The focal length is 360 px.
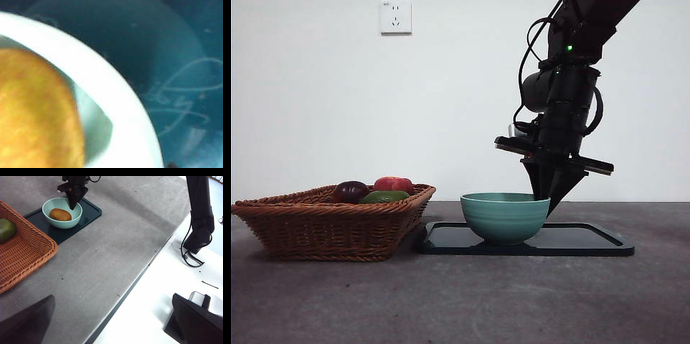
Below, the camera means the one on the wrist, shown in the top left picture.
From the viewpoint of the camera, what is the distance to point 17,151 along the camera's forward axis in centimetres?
11.1

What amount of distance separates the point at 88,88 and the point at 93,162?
40mm

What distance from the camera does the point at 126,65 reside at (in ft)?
0.46

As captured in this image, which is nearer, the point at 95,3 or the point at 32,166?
the point at 32,166

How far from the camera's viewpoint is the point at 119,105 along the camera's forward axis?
96 mm

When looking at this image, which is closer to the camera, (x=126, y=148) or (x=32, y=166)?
(x=32, y=166)

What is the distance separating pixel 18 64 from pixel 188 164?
0.252 ft

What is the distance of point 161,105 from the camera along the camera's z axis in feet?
0.46

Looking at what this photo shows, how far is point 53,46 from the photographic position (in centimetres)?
9.9

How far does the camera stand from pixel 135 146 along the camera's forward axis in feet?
0.29

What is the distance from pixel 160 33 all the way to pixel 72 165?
56 mm

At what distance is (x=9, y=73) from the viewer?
0.379ft

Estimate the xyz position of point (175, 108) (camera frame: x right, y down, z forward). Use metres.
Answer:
(0.025, 0.010, 0.139)

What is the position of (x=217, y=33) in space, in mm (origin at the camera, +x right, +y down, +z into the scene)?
(38, -18, 125)

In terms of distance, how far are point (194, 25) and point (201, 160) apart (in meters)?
0.06

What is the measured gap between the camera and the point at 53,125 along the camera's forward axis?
11.6 centimetres

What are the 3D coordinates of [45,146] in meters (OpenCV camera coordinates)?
(-0.020, 0.019, 0.114)

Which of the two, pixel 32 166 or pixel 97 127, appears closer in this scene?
pixel 32 166

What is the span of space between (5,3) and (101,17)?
4.1 centimetres

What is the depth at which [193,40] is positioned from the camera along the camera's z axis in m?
0.13
